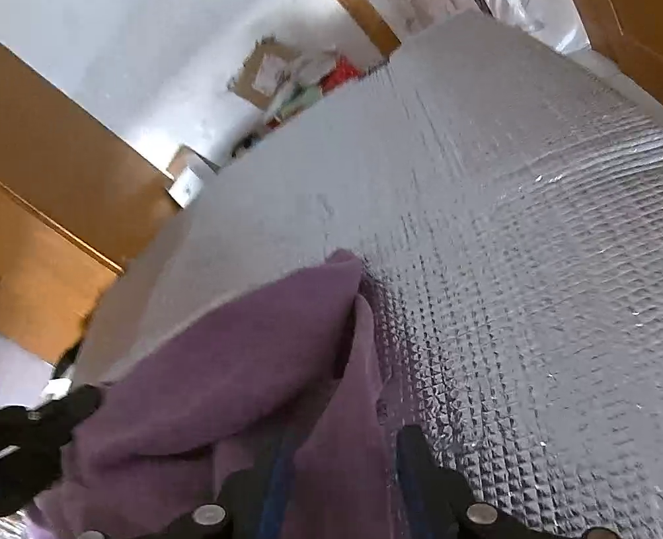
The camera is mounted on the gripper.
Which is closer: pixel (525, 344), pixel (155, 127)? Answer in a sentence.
The closer one is pixel (525, 344).

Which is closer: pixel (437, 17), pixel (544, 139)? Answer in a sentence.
The closer one is pixel (544, 139).

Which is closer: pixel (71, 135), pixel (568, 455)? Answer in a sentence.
The closer one is pixel (568, 455).

